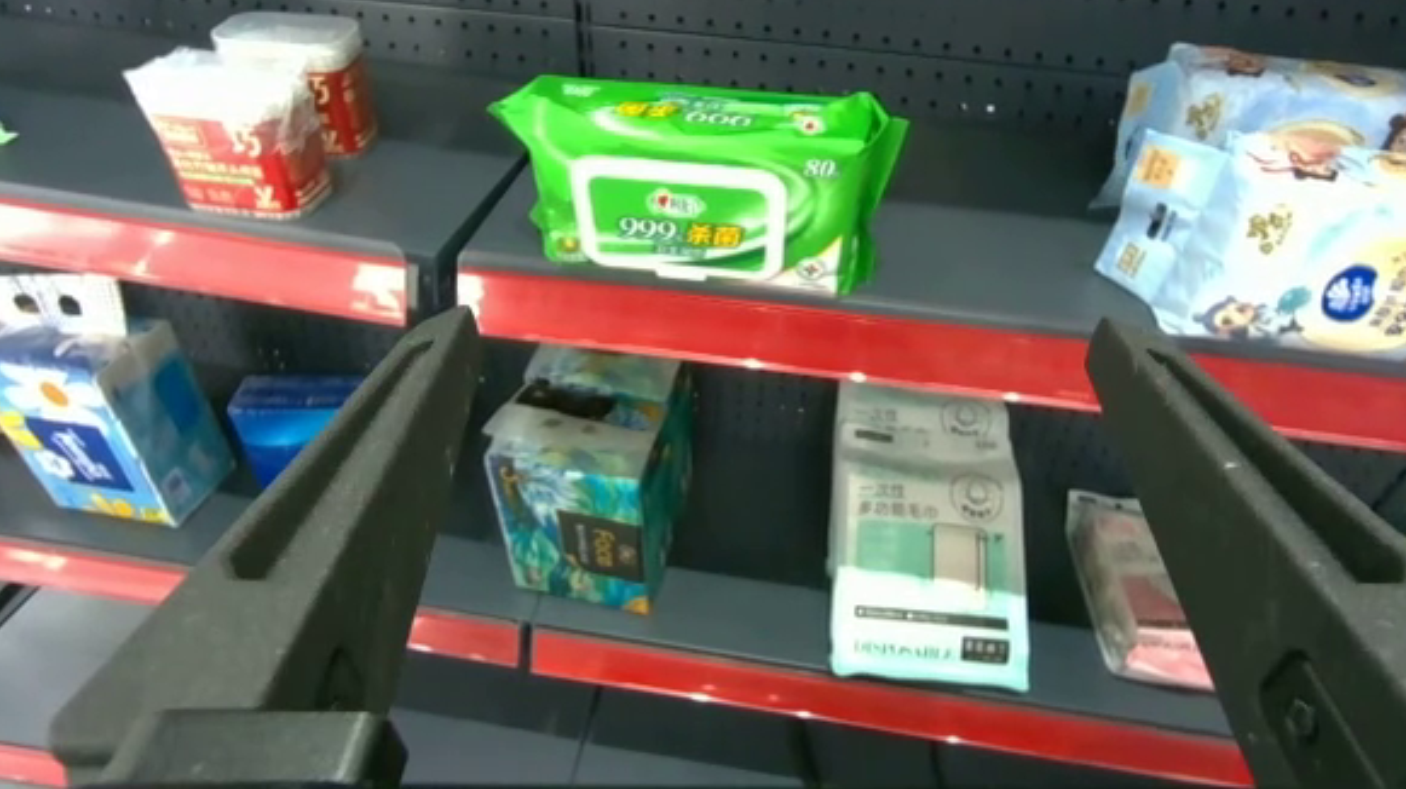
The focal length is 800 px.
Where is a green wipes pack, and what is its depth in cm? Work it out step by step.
Position in the image: (693, 182)
Edge pixels: (534, 176), (882, 195)
Size in the image = sqrt((882 - 534)**2 + (195 - 176)**2) = 349 px
Physical size ~ 18.9 cm
Depth = focal length * physical size / size in the image = 800 * 18.9 / 349 = 43.3 cm
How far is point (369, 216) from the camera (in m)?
0.49
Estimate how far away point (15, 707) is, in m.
0.95
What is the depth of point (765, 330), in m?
0.46
